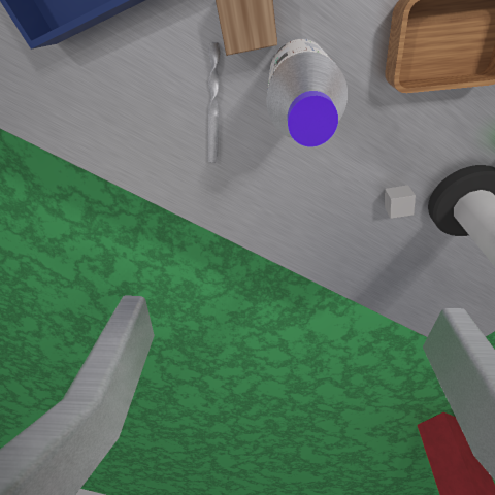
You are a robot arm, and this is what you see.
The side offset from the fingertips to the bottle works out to 16 millimeters to the right.
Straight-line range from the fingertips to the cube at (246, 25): 279 millimeters.
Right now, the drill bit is 318 millimeters from the gripper tips.
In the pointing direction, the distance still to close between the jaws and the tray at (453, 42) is 309 millimeters.
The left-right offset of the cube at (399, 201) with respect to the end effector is 155 millimeters to the right.
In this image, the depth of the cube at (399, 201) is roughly 386 millimeters.
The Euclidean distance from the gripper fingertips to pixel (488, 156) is 405 millimeters.
